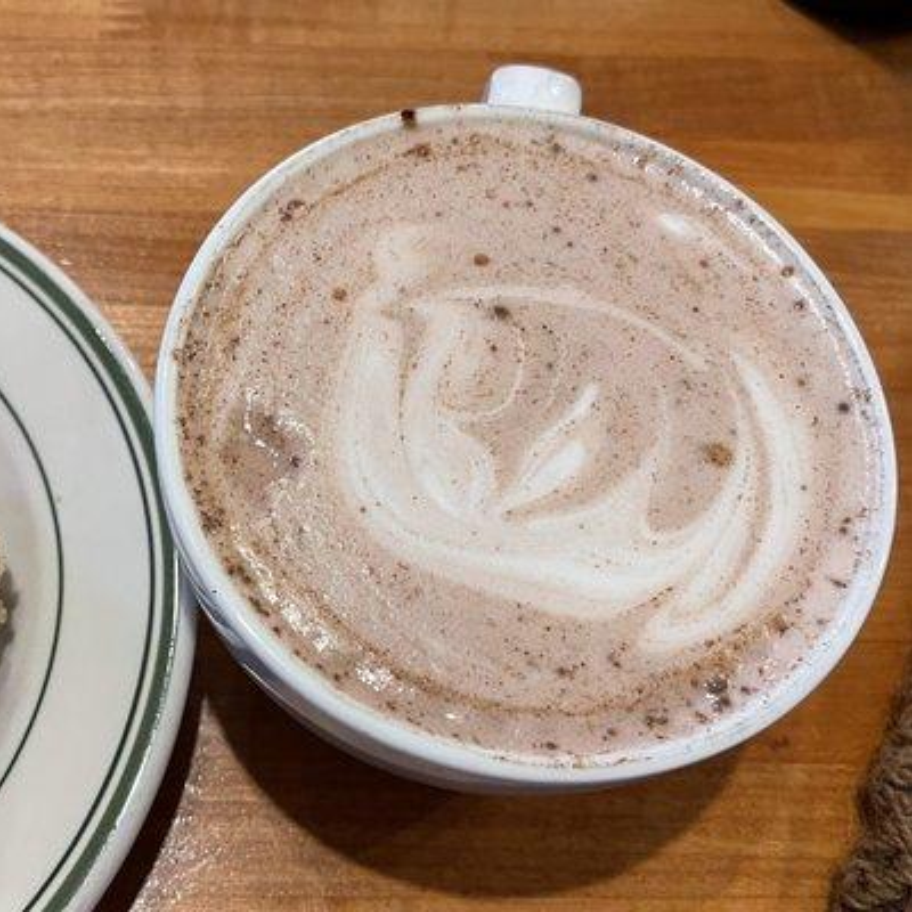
The hot chocolate seen at (x=525, y=436) has a depth from the camera of 278mm.
Straight-line distance, the mug handle seen at (x=534, y=90) to point (x=126, y=769): 138mm.
The mug handle seen at (x=534, y=90) and the white ceramic mug seen at (x=375, y=723) differ in depth, and the closer of them is the white ceramic mug.
